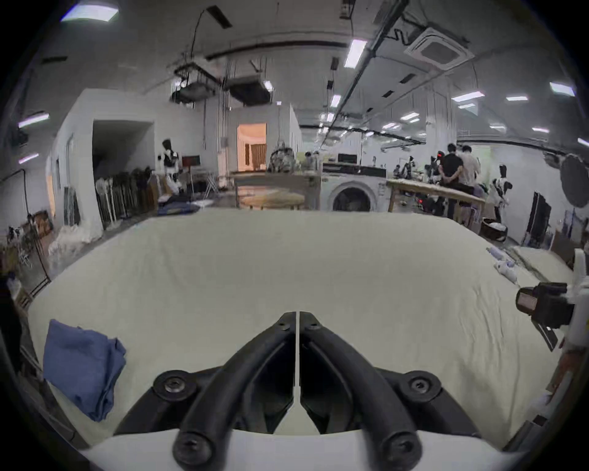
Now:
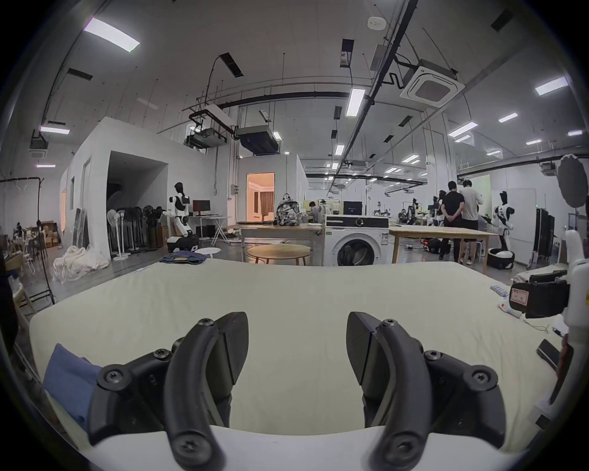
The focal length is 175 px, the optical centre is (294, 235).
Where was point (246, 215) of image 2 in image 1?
[237, 167]
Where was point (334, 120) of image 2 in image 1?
[331, 70]
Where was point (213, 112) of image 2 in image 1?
[199, 65]
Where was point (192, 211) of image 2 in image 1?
[182, 167]
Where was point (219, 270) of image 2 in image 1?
[214, 218]
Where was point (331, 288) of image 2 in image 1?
[331, 231]
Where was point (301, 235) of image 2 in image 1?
[295, 184]
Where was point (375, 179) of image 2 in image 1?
[371, 134]
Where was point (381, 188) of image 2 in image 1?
[378, 143]
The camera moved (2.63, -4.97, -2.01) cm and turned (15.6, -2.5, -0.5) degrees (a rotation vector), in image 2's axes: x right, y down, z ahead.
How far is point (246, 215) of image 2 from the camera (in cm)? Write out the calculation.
In image 1: (237, 167)
Lens distortion: too large to triangulate
Estimated depth ≈ 672.2 cm
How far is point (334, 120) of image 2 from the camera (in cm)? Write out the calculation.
In image 1: (331, 70)
Lens distortion: too large to triangulate
Estimated depth ≈ 665.8 cm
